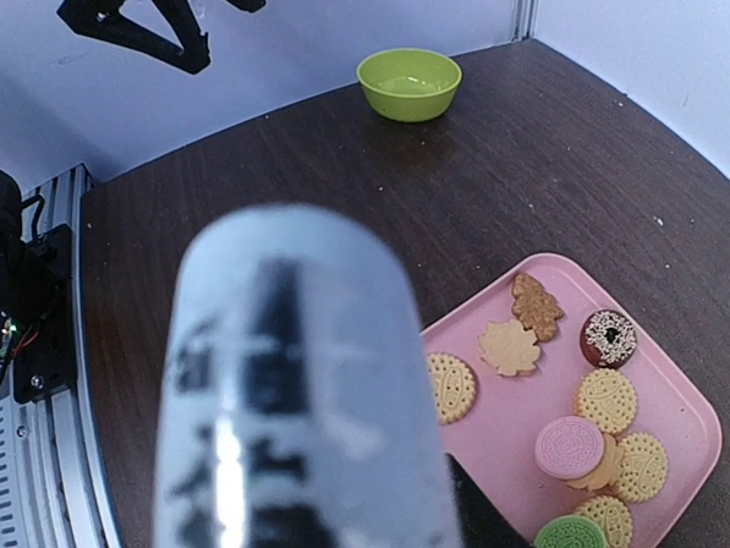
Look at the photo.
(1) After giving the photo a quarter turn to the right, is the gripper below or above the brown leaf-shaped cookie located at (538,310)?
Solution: above
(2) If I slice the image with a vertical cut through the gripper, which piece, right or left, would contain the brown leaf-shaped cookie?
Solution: right
